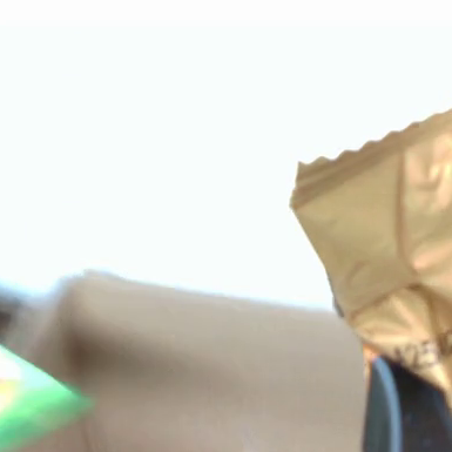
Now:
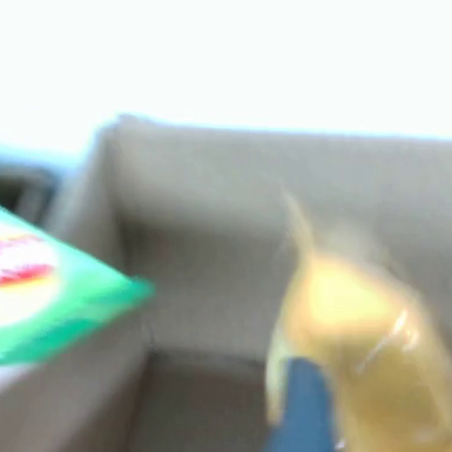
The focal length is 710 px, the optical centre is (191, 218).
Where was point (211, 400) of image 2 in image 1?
out of view
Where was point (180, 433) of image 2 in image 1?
out of view
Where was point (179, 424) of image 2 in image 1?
out of view
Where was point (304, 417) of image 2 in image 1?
on the gripper
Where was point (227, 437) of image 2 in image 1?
out of view
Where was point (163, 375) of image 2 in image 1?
out of view
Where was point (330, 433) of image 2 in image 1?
on the gripper
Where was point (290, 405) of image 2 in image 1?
on the gripper
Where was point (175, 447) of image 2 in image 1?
out of view
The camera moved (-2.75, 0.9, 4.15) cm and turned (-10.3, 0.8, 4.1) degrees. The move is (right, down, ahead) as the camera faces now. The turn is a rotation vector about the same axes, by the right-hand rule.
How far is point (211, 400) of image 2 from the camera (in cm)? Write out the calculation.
Match in image 1: out of view, so can't triangulate
Depth by eye ≈ 39.2 cm
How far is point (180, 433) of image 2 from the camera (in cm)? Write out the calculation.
Match in image 1: out of view, so can't triangulate
Depth by eye ≈ 38.2 cm
